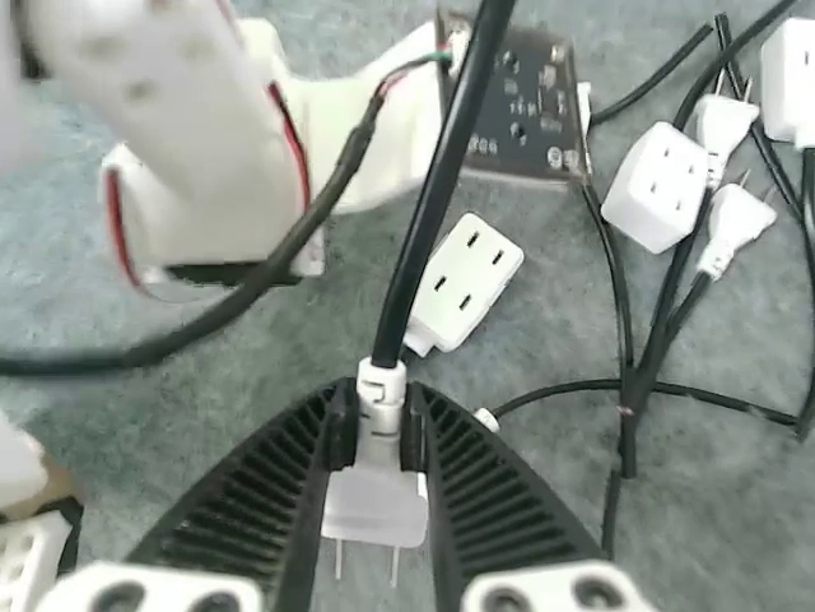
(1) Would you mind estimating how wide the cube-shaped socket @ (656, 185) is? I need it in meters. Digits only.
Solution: 0.035
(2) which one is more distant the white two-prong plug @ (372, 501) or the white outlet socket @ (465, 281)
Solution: white outlet socket
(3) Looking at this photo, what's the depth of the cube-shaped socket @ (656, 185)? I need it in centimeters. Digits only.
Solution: 22.6
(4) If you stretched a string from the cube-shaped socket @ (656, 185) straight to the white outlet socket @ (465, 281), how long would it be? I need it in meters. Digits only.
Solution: 0.084
